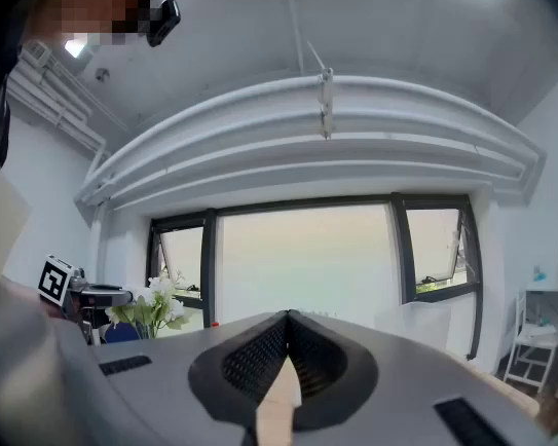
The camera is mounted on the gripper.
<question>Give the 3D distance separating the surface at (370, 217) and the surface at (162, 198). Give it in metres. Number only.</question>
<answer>1.815</answer>
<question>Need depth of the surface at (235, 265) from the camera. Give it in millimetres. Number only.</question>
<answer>1285</answer>
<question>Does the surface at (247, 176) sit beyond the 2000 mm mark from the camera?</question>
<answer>no</answer>
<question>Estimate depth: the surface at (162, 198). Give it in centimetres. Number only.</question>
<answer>125.2</answer>
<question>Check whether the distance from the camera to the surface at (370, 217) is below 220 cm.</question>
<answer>yes</answer>
